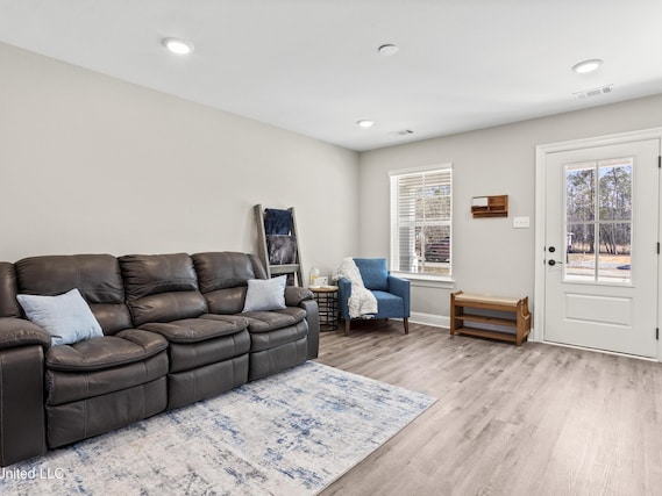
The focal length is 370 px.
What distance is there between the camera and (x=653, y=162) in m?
3.45

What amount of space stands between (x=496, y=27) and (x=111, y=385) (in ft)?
10.4

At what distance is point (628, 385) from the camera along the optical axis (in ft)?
9.59

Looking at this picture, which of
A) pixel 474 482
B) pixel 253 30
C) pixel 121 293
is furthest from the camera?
pixel 121 293

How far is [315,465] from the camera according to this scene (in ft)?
6.21

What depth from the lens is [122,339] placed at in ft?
7.72

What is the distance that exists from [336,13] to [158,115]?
6.64ft

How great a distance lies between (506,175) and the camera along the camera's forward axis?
14.3 ft

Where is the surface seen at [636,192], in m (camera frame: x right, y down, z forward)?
(2.91, -0.53, 3.52)

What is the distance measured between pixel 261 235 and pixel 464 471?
3034 mm

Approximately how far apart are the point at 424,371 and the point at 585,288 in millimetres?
2035

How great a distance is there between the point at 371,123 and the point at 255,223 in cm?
177

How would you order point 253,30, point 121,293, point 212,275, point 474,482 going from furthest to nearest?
point 212,275 > point 121,293 > point 253,30 > point 474,482

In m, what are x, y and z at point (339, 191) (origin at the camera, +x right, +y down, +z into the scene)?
(0.12, -0.82, 5.39)

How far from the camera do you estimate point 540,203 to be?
13.4 ft

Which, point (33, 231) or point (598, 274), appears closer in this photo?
point (33, 231)

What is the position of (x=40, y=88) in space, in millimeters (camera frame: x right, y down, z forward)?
(-2153, -1180, 2779)

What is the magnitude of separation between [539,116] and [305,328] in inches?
134

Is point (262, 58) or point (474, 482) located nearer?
point (474, 482)

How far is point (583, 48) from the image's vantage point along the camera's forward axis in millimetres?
2611

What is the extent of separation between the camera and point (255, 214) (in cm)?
425

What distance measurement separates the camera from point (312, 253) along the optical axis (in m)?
4.97

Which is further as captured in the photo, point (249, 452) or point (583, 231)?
point (583, 231)
